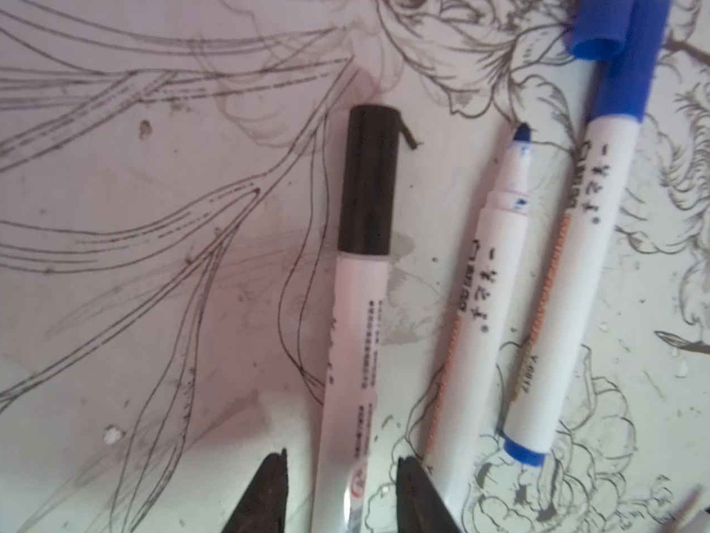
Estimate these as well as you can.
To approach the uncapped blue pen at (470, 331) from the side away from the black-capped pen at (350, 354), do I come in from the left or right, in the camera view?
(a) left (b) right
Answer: b
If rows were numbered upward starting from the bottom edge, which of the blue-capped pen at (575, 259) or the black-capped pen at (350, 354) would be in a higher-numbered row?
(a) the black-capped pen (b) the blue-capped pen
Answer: b
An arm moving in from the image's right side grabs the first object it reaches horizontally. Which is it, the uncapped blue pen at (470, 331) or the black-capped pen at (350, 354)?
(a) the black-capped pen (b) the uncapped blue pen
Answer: b
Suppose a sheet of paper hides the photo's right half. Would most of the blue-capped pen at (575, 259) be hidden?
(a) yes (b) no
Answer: a
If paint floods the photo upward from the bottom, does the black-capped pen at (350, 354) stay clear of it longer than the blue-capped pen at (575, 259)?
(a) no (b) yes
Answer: a
